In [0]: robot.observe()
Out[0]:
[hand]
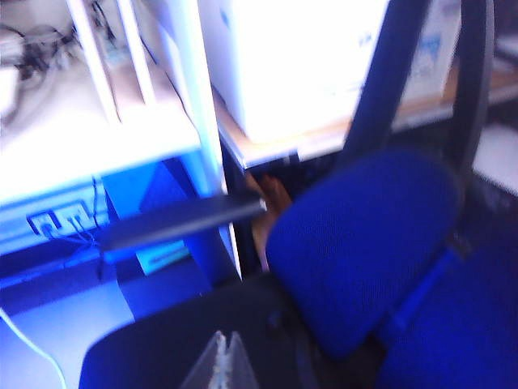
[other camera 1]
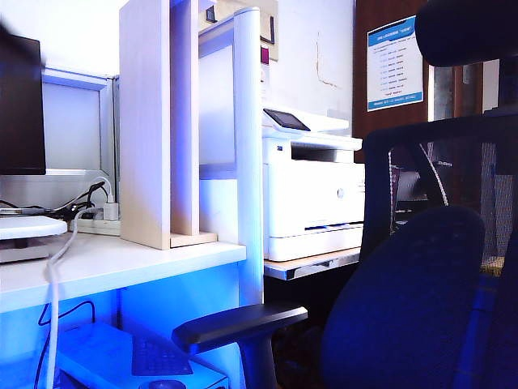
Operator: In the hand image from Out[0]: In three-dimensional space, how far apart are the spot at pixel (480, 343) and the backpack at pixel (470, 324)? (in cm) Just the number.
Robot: 1.7
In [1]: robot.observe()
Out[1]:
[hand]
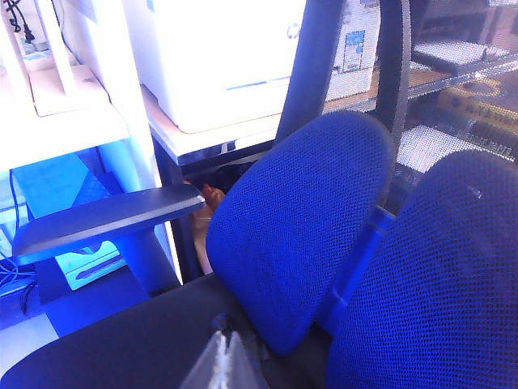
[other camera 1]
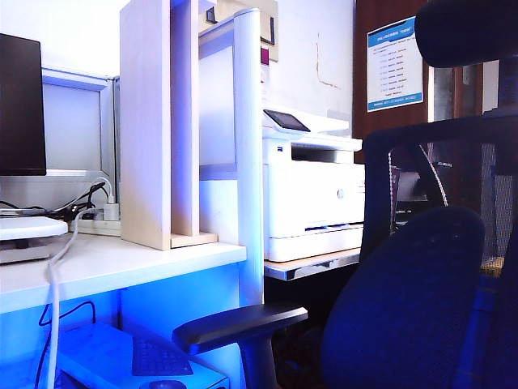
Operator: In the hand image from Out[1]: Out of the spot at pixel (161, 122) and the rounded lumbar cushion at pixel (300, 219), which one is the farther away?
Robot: spot at pixel (161, 122)
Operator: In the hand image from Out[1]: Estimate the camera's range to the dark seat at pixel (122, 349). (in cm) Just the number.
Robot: 54.5
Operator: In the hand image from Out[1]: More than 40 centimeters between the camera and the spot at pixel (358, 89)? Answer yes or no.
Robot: yes
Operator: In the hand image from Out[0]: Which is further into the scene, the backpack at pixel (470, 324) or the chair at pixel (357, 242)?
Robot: chair
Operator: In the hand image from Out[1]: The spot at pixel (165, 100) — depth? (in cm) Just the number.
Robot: 64.0
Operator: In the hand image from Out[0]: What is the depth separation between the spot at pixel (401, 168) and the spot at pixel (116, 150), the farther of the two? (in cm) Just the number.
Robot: 18.5
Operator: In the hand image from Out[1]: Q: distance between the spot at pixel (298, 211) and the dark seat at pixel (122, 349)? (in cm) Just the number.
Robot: 34.5
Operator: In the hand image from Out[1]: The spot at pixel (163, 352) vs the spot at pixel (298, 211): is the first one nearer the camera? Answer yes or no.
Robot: no
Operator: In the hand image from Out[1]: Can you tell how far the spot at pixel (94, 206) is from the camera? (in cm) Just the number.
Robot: 54.2
